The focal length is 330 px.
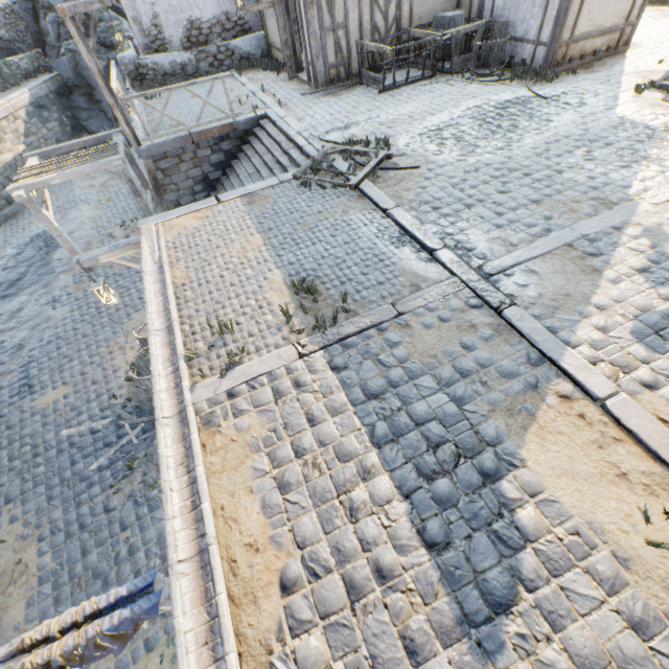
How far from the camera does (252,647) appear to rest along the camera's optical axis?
8.27 ft

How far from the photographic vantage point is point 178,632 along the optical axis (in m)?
2.57

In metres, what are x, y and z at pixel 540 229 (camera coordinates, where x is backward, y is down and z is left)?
(-5.22, -1.64, -3.22)

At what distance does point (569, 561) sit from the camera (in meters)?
2.62

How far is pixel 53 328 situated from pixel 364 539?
1155 centimetres

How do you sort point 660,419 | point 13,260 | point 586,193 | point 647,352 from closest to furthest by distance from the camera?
1. point 660,419
2. point 647,352
3. point 586,193
4. point 13,260

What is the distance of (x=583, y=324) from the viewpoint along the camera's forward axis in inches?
157

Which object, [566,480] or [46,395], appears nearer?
[566,480]

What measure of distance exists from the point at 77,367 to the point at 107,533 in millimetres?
4772

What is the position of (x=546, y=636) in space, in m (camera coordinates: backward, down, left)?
(-2.37, 2.14, -1.50)

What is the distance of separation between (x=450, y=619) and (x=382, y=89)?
1215 centimetres

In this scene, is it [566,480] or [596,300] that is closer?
[566,480]

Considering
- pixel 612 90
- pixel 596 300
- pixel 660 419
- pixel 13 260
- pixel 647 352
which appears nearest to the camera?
pixel 660 419

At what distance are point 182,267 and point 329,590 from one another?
517 cm

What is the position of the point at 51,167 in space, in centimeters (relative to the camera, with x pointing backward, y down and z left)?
(-1021, -509, 863)

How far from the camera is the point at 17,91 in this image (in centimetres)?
1730

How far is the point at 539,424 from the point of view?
331 centimetres

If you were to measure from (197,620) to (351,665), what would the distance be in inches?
48.9

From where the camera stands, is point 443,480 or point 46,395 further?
point 46,395

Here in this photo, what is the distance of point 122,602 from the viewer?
3.05 metres

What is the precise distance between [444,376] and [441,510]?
4.57 ft

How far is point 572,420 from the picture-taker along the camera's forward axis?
10.8ft

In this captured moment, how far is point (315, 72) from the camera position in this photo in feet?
35.6
